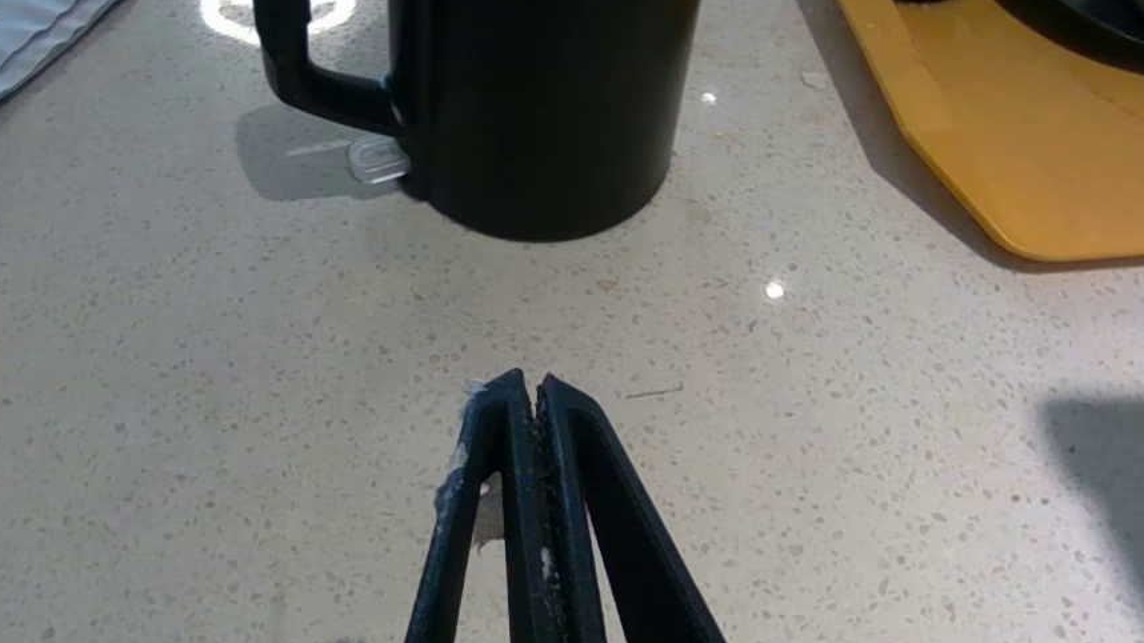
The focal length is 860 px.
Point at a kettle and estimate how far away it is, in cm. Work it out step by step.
Position in the image: (530, 88)
Edges: (278, 98), (682, 98)
Size in pixels = 682 - 278 = 404 px
True size ≈ 17.1 cm
Distance = focal length · true size / size in pixels = 860 · 17.1 / 404 = 36.4 cm
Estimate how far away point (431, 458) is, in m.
0.345
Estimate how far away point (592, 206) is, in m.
0.388
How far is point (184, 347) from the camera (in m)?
0.373
